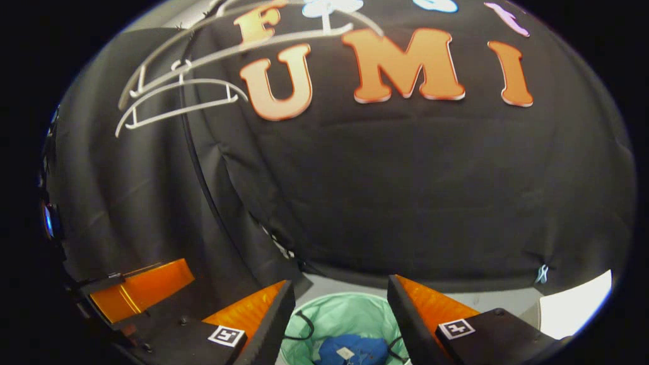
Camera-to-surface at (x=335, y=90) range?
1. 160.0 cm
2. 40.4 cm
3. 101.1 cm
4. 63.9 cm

4

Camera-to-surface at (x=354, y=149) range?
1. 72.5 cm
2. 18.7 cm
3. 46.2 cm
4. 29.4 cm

1

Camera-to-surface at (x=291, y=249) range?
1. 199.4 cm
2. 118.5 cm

2

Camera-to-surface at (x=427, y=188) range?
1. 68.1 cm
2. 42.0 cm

1

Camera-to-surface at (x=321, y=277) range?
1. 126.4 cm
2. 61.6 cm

1

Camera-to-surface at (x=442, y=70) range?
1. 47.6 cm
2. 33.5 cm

1

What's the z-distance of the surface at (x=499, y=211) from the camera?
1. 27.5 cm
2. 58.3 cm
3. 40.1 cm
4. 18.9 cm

2

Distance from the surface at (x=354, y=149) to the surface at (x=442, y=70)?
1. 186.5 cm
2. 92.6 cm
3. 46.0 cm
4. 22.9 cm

3

